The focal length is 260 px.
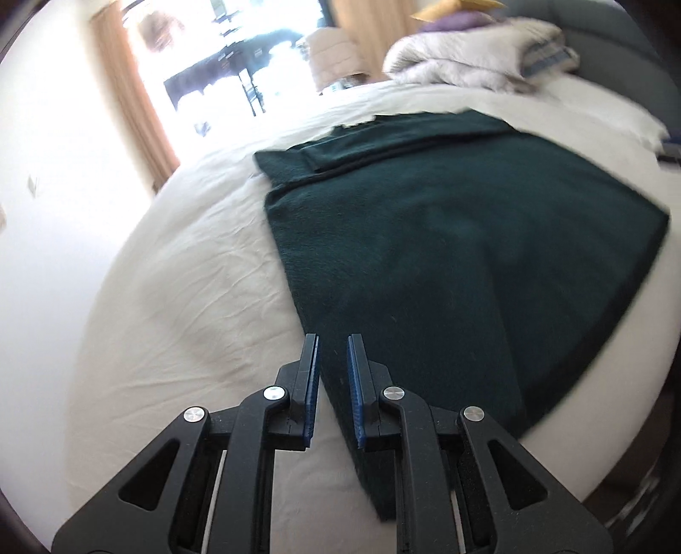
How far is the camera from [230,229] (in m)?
0.297

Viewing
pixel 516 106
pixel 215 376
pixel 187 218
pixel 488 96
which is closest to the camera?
pixel 215 376

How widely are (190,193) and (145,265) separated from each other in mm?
205

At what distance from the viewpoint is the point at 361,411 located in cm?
6.8

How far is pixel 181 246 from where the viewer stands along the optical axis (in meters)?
0.288

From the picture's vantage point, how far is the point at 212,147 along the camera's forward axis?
736mm

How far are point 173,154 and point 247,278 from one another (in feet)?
7.863

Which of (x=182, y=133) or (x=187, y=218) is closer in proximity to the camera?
(x=187, y=218)

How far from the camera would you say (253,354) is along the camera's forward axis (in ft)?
0.586

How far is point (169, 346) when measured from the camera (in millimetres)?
198

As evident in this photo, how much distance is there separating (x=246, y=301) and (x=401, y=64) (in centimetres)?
161.7

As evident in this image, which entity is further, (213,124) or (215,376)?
(213,124)

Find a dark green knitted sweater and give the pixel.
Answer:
[447, 239]

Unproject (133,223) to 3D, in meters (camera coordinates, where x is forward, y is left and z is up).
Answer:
(1.463, 1.446, 0.360)

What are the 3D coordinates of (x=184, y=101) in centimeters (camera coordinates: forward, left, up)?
(267.1, 210.8, 243.9)

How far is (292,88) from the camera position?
114.03 inches

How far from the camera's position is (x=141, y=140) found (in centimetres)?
166.3

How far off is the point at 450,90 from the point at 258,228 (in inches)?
37.99
